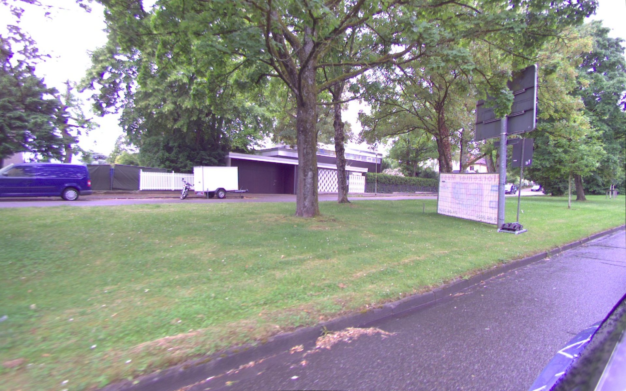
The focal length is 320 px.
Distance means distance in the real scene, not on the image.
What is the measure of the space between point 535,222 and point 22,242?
15.2 metres

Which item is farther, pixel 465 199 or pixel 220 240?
pixel 465 199

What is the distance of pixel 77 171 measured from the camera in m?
16.2

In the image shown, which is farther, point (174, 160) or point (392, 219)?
point (174, 160)

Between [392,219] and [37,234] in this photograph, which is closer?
[37,234]

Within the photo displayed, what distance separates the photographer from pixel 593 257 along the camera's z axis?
24.8ft

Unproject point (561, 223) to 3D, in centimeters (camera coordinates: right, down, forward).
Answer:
(951, 116, 1220)

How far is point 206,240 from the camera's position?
7037 millimetres

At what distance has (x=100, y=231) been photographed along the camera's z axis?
7.42 meters

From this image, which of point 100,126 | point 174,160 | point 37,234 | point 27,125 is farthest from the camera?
point 100,126

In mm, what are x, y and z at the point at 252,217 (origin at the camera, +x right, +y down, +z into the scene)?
(-1744, 765, 10089)

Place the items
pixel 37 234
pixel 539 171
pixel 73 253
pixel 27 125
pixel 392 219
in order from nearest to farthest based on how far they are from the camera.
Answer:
pixel 73 253 → pixel 37 234 → pixel 392 219 → pixel 27 125 → pixel 539 171

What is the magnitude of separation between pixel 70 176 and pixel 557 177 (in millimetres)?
53623

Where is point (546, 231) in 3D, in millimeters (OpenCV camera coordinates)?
(7634, 1225, 10402)

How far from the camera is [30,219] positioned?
833cm

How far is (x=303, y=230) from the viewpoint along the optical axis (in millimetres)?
8452

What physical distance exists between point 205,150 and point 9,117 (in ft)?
39.6

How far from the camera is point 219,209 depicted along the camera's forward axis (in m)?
11.8

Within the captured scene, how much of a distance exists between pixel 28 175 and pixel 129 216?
9.30 metres

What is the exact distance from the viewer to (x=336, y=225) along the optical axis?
9228 millimetres

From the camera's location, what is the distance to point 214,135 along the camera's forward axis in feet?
91.3

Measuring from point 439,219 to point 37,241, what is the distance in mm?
11591

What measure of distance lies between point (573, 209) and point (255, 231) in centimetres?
2020
